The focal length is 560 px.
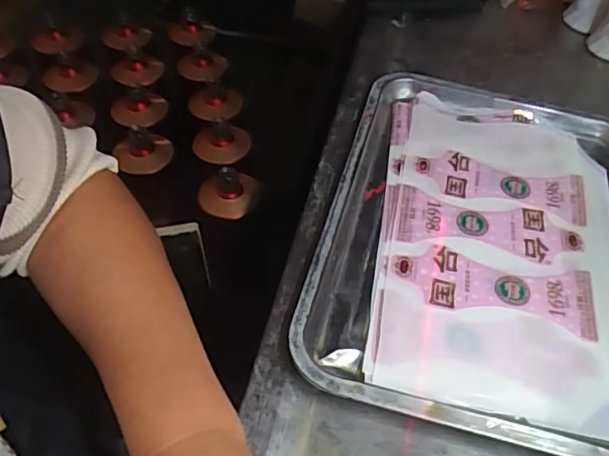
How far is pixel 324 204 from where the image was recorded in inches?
17.91

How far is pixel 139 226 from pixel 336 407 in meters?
0.165

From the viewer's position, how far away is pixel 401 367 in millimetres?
362

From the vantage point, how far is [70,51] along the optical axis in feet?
3.195

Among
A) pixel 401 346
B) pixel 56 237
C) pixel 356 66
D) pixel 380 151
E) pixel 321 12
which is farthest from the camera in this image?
pixel 321 12

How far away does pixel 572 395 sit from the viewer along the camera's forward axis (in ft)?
1.174

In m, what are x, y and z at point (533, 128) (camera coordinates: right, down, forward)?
(0.222, -0.097, 0.530)

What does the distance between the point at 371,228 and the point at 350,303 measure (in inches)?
2.80

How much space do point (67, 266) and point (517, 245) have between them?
32.8 cm

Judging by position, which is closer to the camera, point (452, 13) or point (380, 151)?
point (380, 151)

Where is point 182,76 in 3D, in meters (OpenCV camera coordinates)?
(-0.199, -0.247, 0.924)

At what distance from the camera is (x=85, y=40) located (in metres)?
0.980

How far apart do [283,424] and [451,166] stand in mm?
276

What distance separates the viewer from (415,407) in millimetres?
334

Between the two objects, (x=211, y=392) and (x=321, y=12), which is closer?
(x=211, y=392)

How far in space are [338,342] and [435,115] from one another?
0.272m

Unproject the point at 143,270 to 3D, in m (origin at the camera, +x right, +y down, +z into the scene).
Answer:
(-0.089, 0.024, 0.316)

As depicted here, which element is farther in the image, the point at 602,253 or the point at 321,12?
the point at 321,12

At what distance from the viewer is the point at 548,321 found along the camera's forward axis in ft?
1.302

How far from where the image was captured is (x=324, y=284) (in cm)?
39.6

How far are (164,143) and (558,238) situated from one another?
1.824 feet

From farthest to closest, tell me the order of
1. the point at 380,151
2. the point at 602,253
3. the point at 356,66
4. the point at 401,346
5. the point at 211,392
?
the point at 356,66 → the point at 380,151 → the point at 602,253 → the point at 401,346 → the point at 211,392

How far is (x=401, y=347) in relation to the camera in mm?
370
